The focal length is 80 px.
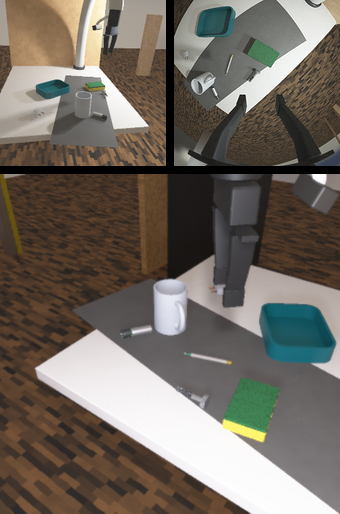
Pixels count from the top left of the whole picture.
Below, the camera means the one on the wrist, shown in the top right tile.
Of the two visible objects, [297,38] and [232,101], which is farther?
[232,101]

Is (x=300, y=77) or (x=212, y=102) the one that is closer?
(x=212, y=102)

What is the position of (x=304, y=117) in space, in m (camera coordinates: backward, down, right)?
(-1.395, 0.700, 0.937)

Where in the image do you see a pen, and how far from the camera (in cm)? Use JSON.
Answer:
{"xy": [229, 64], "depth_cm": 32.9}

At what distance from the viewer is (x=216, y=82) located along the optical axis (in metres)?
0.376

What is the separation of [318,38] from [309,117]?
166.5 centimetres

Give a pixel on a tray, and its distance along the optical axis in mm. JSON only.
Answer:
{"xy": [216, 22], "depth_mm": 263}

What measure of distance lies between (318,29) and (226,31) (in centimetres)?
39.6

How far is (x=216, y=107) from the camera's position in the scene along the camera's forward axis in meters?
1.400

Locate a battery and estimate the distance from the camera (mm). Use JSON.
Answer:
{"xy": [215, 93], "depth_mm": 381}

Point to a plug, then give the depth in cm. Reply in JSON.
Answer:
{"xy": [185, 54], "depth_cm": 30.5}

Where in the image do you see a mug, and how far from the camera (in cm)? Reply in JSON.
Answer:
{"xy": [202, 81], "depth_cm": 28.6}

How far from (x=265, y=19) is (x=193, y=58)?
0.380m

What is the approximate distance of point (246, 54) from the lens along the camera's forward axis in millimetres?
318

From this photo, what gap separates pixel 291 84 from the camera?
113.5 centimetres

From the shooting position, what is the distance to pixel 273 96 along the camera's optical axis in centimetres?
122.9

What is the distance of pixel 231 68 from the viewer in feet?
1.127

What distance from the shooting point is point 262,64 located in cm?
33.0

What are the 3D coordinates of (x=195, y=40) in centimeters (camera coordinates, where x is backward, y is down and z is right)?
(-29.6, -20.4, -30.2)

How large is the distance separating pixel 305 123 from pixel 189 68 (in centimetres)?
205.4

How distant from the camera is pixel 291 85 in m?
1.144

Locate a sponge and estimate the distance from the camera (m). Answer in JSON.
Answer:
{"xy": [263, 53], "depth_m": 0.286}

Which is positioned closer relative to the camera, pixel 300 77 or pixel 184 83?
pixel 184 83
